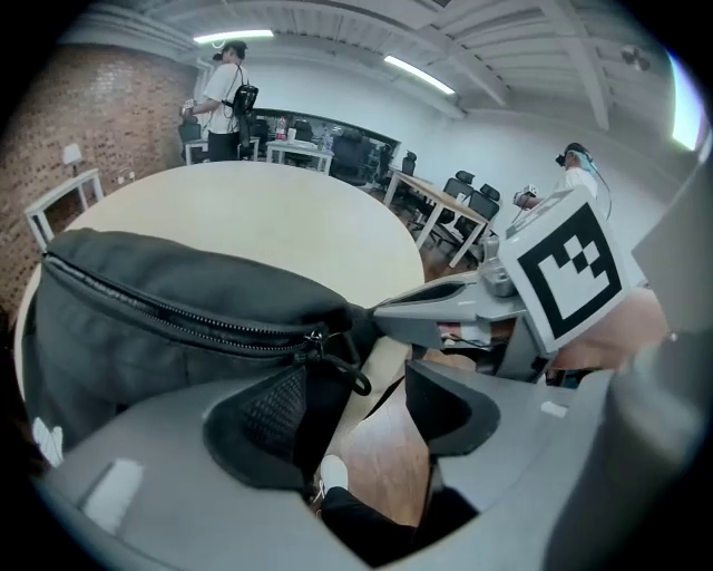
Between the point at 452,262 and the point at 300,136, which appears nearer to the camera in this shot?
the point at 452,262

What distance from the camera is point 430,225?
1.53 meters

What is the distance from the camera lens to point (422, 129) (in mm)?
3010

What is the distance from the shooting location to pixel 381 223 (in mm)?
420

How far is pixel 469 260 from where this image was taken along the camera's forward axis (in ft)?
7.86

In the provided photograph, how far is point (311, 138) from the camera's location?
9.645ft

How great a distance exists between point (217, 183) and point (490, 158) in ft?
11.74

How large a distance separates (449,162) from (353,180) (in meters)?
2.36

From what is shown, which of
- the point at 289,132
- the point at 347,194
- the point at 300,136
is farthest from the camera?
the point at 300,136

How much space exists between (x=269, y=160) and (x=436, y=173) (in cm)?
342.0

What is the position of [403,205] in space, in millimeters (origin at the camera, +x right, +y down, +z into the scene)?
(987, -1576, 3291)

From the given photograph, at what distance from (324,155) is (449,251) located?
2.18 metres

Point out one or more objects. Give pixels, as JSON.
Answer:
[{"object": "zipper", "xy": [185, 317]}, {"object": "shoe", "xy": [331, 476]}, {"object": "black bag", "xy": [146, 363]}, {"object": "wooden floor", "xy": [379, 446]}]

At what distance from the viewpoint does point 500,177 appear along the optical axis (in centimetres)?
190.2

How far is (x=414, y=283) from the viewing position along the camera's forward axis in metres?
0.28

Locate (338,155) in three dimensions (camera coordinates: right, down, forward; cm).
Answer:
(-28.0, -188.5, 218.1)

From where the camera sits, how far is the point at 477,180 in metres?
2.32

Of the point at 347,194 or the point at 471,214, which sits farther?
the point at 471,214
